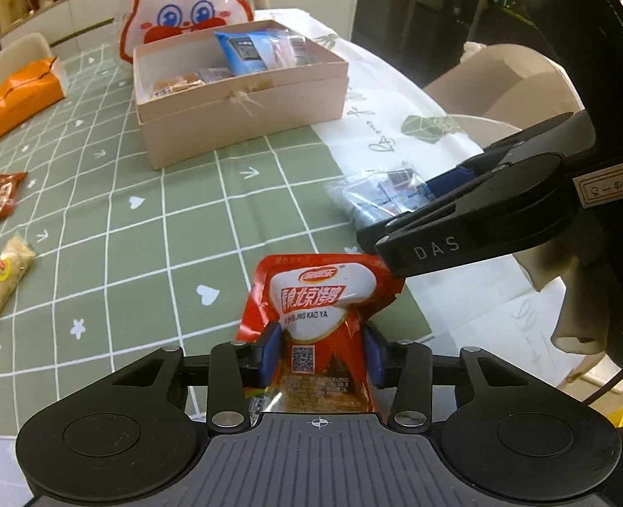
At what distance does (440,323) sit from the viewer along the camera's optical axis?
7.23 inches

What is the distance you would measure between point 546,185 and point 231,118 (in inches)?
9.44

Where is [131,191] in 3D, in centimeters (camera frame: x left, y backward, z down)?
(15.2, -22.6, -5.3)

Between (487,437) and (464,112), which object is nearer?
(487,437)

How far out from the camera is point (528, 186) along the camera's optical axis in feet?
0.28

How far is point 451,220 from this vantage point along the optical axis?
10.3cm

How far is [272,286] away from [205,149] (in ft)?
0.56

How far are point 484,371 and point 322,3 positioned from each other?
4.889 ft

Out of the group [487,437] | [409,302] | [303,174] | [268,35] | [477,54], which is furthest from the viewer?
[477,54]

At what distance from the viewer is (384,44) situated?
95.10 inches

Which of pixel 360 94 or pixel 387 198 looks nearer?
pixel 387 198

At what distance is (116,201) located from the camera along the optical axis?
0.22 m

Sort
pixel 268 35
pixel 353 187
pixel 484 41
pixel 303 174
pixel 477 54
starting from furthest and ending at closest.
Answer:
pixel 484 41, pixel 477 54, pixel 268 35, pixel 303 174, pixel 353 187

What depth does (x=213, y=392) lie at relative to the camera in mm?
70

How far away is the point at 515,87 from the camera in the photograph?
0.48 m

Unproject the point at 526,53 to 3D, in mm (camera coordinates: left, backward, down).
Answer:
(-393, -372, -370)

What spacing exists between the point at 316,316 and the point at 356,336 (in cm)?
2.0

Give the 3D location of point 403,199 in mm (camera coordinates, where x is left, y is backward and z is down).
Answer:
(-64, -208, -38)

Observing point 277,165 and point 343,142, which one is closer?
point 277,165

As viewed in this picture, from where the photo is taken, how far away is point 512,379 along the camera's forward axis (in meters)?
0.07

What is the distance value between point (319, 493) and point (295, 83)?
0.927ft

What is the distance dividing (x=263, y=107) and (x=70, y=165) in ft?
0.71

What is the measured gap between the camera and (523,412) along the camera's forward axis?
5.3 centimetres
